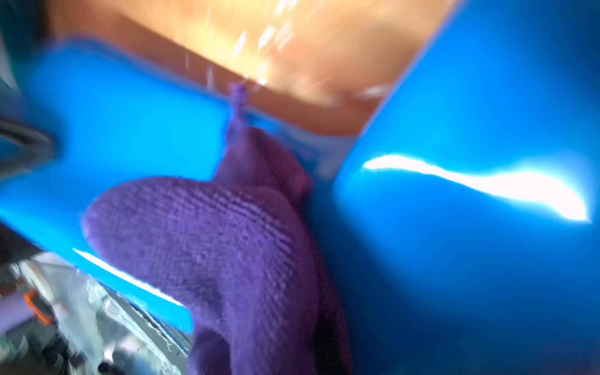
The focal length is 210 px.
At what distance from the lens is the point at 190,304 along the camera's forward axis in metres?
0.070
